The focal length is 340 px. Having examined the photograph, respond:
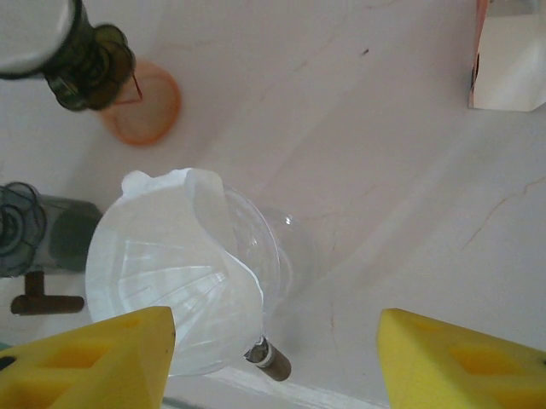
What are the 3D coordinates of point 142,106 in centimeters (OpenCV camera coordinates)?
(-16.1, -12.3, 41.9)

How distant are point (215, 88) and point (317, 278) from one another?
10.05 inches

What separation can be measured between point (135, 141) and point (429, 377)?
41.8 centimetres

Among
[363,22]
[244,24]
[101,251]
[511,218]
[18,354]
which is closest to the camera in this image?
[18,354]

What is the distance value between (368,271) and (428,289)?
0.06 metres

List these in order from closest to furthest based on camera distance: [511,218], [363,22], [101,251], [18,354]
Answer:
[18,354], [101,251], [511,218], [363,22]

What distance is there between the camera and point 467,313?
1.022 ft

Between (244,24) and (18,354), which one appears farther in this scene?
(244,24)

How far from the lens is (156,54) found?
0.44 meters

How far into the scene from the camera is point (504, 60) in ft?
1.11

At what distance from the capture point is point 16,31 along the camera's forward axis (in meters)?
0.26

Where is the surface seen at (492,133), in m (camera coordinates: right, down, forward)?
(0.221, -0.071, 0.332)

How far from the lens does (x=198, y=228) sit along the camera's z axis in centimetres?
18.2

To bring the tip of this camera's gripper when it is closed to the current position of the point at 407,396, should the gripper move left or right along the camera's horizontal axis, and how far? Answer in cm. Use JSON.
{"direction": "right", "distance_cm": 2.9}

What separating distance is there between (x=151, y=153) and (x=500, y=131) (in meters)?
0.39

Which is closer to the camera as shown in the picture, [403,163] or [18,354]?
[18,354]

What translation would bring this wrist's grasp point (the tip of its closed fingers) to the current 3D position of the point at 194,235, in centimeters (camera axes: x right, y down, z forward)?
(-4.4, -1.7, 8.9)

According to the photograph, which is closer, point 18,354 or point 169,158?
point 18,354

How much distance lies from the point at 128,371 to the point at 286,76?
0.38 m

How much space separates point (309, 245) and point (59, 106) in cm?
39.1

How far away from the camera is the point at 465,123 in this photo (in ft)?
1.11

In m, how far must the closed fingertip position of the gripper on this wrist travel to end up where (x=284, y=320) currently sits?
0.27

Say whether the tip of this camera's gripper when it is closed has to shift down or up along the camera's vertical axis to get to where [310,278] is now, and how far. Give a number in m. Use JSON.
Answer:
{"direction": "down", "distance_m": 0.043}

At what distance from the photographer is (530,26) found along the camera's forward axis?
339mm

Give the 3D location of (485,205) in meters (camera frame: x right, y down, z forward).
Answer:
(0.208, 0.001, 0.323)

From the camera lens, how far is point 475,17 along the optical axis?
1.161ft

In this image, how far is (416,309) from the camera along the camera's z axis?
1.055 feet
